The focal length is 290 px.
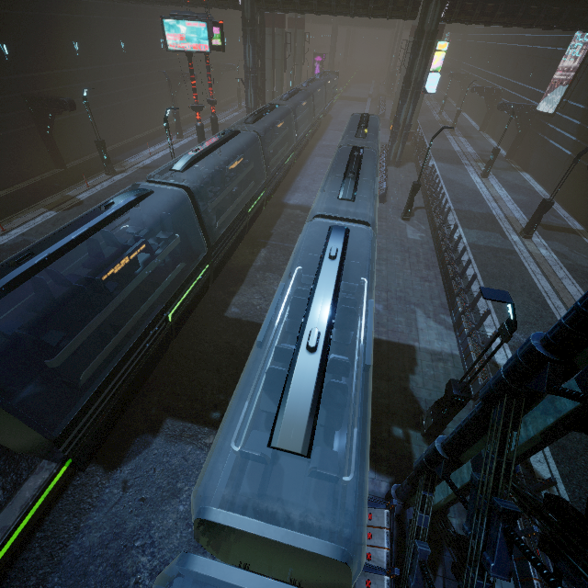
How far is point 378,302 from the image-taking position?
1368 centimetres

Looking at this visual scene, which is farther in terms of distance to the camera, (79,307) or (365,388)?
(365,388)

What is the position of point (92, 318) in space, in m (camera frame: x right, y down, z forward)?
(-5.41, 0.65, 7.88)

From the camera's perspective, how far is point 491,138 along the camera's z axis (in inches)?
1492

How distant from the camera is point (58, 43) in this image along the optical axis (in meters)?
21.9

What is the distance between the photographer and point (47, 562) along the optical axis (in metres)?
7.46

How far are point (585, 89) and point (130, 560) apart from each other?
3853cm

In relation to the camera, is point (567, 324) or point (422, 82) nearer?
point (567, 324)

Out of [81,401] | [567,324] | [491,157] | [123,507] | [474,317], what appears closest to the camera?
[567,324]

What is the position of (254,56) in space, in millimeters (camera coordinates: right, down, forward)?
(-3262, -19842, 24562)

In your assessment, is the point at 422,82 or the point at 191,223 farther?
the point at 422,82

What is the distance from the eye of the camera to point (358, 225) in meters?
9.16

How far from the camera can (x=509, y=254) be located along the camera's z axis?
17344mm

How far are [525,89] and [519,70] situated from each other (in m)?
5.12

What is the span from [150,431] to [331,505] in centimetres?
664

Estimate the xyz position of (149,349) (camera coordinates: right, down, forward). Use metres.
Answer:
(-4.75, 1.83, 9.66)

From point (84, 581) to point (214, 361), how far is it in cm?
677

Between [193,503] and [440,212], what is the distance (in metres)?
21.2

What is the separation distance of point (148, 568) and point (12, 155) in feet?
86.3

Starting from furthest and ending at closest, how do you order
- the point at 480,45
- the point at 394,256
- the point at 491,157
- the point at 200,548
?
1. the point at 480,45
2. the point at 491,157
3. the point at 394,256
4. the point at 200,548

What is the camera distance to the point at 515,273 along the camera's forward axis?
52.5 feet

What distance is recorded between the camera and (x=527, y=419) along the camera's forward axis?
4.52 meters

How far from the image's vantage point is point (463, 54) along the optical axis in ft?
191
